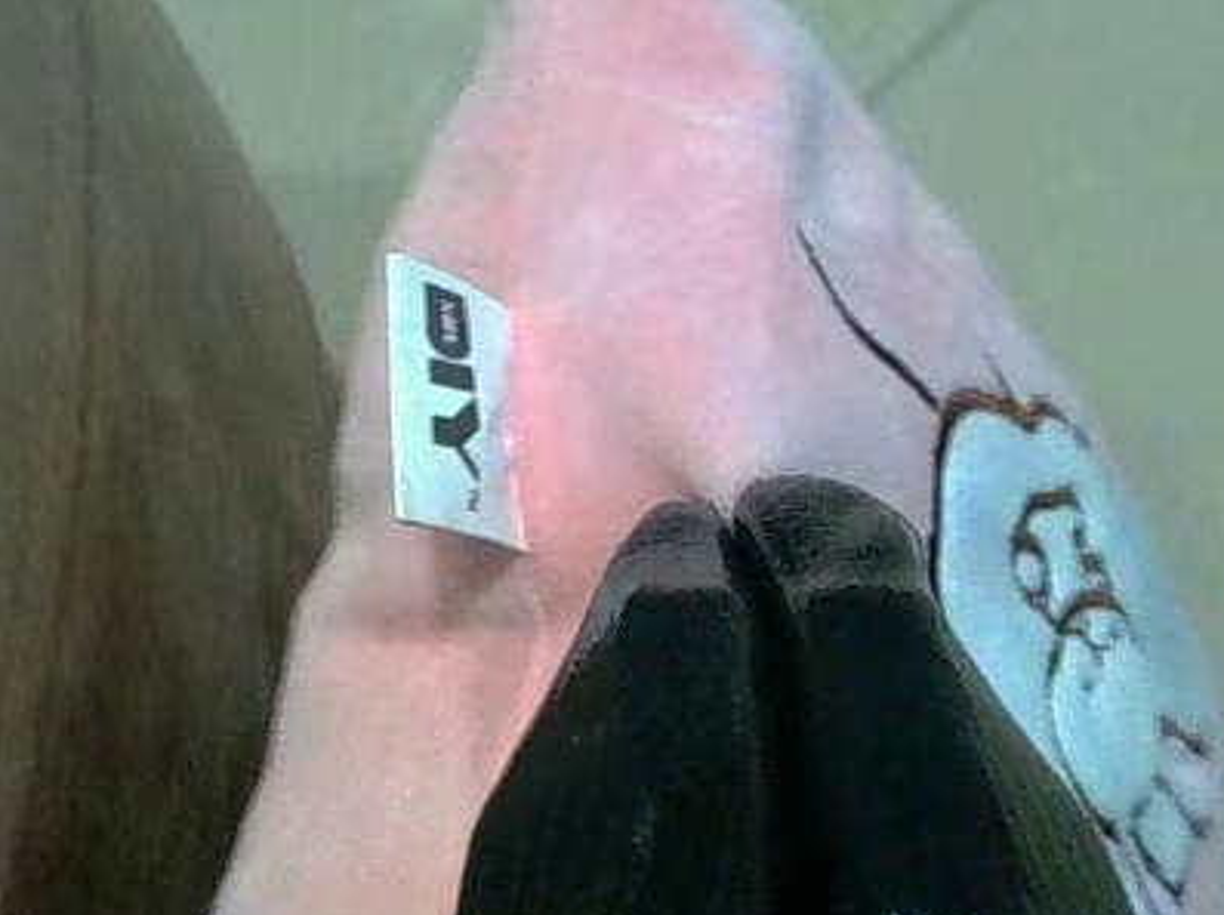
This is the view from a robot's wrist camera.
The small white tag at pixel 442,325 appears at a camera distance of 14.0 centimetres.
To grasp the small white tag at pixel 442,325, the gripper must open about 1.2 centimetres.
